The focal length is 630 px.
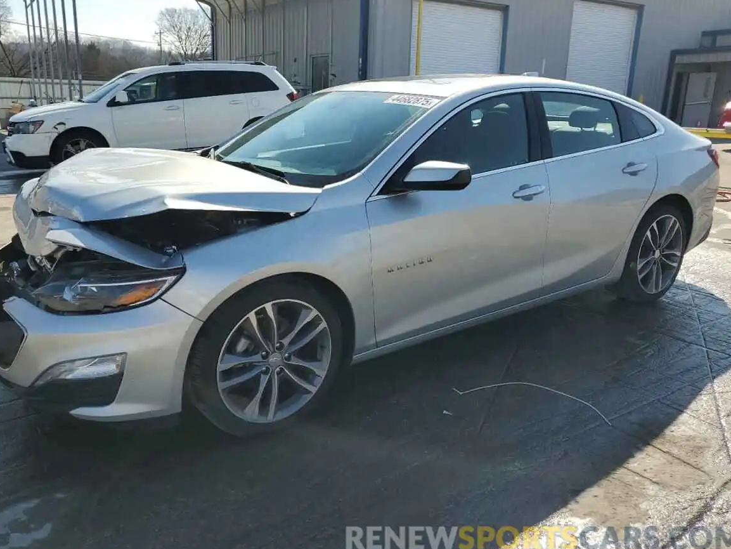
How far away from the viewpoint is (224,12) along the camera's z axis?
26.9 m

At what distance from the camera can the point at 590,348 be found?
4.13m

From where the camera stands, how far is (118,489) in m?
2.61

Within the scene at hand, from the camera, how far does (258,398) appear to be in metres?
2.90

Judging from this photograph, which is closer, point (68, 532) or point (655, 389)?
point (68, 532)

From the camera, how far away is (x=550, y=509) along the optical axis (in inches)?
101

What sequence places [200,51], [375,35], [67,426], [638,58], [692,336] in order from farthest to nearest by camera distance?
[200,51]
[638,58]
[375,35]
[692,336]
[67,426]

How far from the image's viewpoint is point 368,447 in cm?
296

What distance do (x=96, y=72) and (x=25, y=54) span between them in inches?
388

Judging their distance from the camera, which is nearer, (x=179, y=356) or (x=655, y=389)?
(x=179, y=356)

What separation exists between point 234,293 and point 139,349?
17.2 inches

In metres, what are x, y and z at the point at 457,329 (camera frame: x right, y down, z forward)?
(0.52, 0.31, 3.62)

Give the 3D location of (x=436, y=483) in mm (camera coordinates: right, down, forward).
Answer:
(302, 890, 2706)

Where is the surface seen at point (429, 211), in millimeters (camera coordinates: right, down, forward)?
(326, -323, 3230)

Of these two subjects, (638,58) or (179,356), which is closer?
(179,356)

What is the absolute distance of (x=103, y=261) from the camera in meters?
2.64

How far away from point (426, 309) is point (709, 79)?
87.4ft

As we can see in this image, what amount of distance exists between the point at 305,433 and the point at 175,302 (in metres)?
0.97

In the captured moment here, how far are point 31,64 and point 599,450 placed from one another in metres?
22.8

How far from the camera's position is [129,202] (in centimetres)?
268

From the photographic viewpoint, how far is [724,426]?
128 inches

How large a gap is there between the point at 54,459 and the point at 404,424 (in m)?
1.61

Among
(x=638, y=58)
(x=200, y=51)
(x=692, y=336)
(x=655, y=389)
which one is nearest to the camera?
(x=655, y=389)
